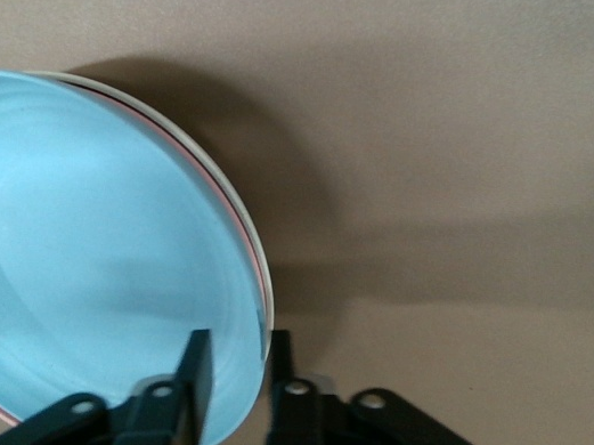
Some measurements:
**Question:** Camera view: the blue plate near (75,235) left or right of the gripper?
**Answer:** left

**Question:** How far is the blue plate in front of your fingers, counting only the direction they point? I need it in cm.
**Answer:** About 3.9cm, forward only.

